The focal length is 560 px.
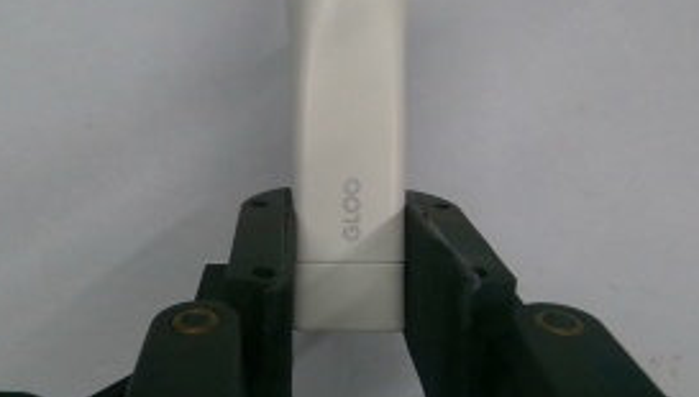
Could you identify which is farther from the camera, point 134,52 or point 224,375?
point 134,52

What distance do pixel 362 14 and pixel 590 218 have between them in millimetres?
88

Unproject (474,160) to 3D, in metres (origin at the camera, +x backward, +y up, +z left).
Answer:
(-0.144, 0.009, -0.031)

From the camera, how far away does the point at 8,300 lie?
0.123 metres

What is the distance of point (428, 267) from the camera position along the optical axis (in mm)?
88

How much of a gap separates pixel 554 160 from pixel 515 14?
0.041 meters

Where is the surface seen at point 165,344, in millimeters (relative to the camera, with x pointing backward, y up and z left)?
(-65, -18, 22)

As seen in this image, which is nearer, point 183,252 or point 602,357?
point 602,357

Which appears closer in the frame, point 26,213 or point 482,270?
point 482,270

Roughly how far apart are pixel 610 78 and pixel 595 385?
0.370ft

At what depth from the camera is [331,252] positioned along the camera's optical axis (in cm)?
9.6

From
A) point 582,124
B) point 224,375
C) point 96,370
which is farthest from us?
point 582,124

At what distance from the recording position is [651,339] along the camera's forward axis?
13.8 centimetres

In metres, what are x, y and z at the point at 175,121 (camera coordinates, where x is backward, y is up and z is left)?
(-0.138, 0.019, 0.044)

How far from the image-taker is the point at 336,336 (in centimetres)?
12.9

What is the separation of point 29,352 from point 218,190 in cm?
5.8

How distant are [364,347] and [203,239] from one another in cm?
4.6

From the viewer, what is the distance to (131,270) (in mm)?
128

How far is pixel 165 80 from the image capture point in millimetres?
140

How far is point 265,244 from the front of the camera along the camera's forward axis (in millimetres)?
85

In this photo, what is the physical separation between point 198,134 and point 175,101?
1.1 cm

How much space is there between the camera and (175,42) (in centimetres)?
14.3

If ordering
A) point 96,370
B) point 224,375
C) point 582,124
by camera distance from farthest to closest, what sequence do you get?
1. point 582,124
2. point 96,370
3. point 224,375
